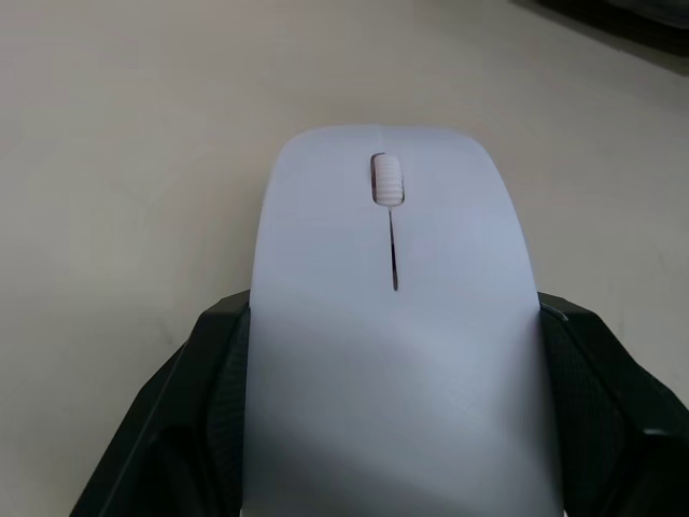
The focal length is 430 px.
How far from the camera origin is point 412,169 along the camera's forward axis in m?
0.097

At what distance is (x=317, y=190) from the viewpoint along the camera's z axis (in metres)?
0.094

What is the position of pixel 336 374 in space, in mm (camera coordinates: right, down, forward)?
(-2, 20, 73)

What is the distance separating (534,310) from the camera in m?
0.079

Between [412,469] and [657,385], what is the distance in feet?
0.127

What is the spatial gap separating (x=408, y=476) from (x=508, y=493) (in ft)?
0.054

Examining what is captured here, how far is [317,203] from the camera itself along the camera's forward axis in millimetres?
91

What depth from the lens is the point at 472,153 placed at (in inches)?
4.04

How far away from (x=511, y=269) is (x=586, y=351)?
2.1 cm

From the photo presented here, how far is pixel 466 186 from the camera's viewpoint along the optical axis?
0.312 ft

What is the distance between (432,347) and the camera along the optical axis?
0.244 ft

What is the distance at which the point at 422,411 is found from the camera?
0.070 meters

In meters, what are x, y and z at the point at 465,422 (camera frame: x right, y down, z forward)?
(0.020, 0.027, 0.070)

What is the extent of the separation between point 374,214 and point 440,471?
0.160ft

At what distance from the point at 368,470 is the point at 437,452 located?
1.2 centimetres

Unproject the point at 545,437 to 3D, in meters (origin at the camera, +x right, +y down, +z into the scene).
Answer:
(0.034, 0.030, 0.072)

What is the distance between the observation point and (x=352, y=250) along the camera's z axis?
0.274 feet
